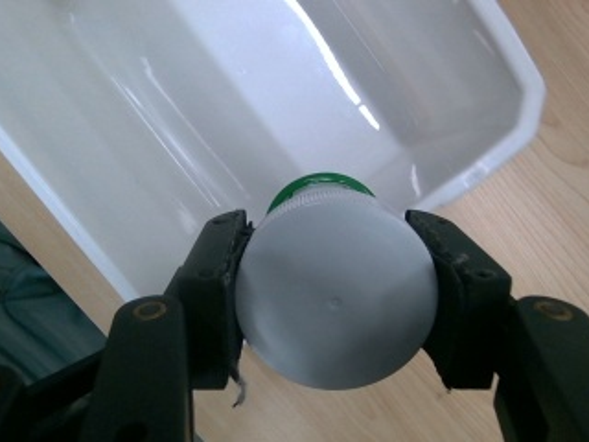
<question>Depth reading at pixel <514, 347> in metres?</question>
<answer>0.069m</answer>
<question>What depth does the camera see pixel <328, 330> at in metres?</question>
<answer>0.080m</answer>
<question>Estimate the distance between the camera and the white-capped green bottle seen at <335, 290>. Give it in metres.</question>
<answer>0.079m</answer>
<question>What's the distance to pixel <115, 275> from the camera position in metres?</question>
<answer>0.162m</answer>
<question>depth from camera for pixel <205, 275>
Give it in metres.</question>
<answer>0.074m</answer>
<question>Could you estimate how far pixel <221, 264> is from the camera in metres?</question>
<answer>0.077m</answer>
